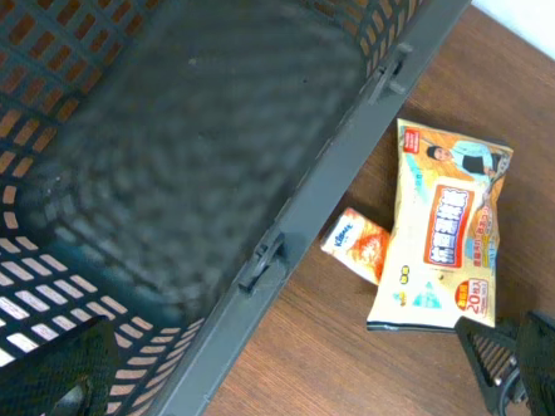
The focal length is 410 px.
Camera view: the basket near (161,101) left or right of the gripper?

left

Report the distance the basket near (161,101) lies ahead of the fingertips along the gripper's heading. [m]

about 0.361 m

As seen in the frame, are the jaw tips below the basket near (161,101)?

yes

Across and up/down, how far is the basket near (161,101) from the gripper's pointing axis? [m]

0.169 m left and 0.032 m down

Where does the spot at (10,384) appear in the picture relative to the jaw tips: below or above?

below

